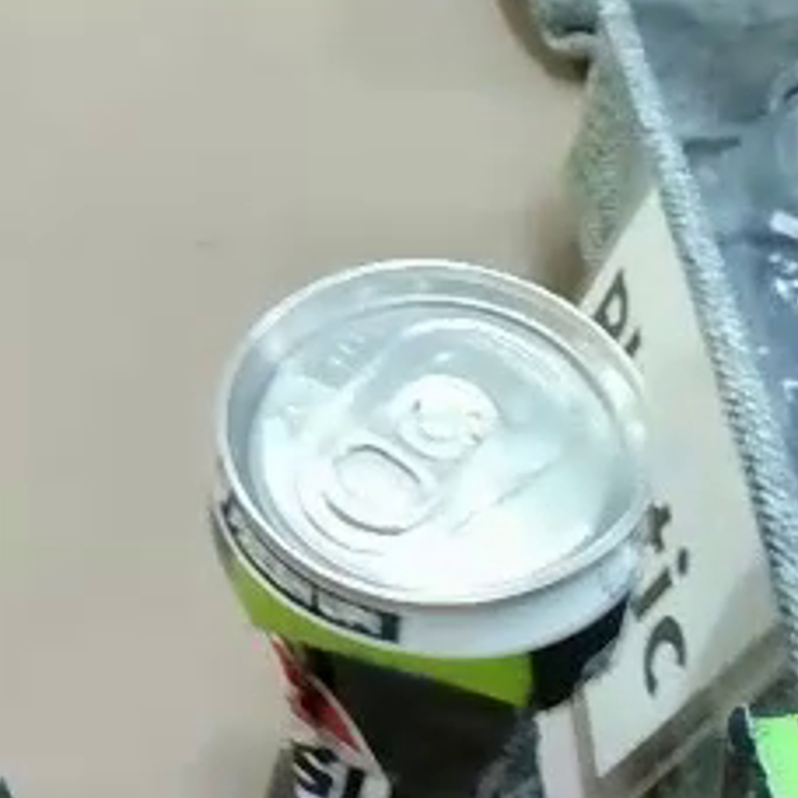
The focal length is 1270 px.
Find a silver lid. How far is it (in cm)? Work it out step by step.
Position in the image: (428, 428)
Edges: (218, 435), (642, 435)
Span in the image = 642 - 218 = 424 px
Physical span ≈ 5.2 cm
Distance from the camera = focal length × physical span / span in the image = 1270 × 5.2 / 424 = 15.6 cm
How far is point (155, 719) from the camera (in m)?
0.266
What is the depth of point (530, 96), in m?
0.409
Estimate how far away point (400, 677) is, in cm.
15.5
